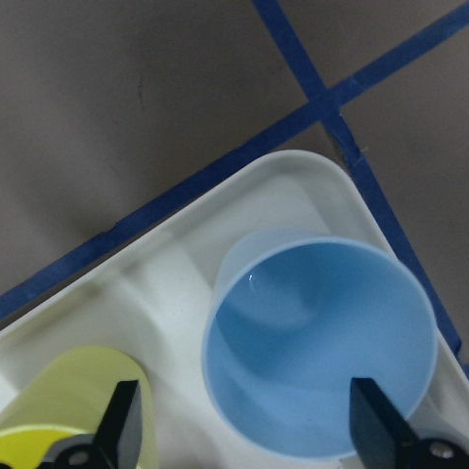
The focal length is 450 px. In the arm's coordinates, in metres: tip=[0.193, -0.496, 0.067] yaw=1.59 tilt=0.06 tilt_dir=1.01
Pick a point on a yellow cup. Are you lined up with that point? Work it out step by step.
Yellow cup: pixel (51, 411)
Where the gripper would land: (240, 385)
Error right in the image ≈ -0.067 m
Error up in the image ≈ 0.000 m
Image right, in the arm's axes = (cos(yaw), sin(yaw)) = (cos(1.59), sin(1.59)) = (-0.019, 1.000)
Image up, in the arm's axes = (-sin(yaw), cos(yaw)) = (-1.000, -0.019)
Move = error right × image right + error up × image up = -0.067 × (-0.019, 1.000) + 0.000 × (-1.000, -0.019) = (0.001, -0.067) m
New position = tip + move = (0.193, -0.496) + (0.001, -0.067) = (0.194, -0.563) m
Distance to move = √(0.001² + (-0.067)²) = 0.067 m
Lined up (within 0.02 m)? 0.067 ≥ 0.02, so no
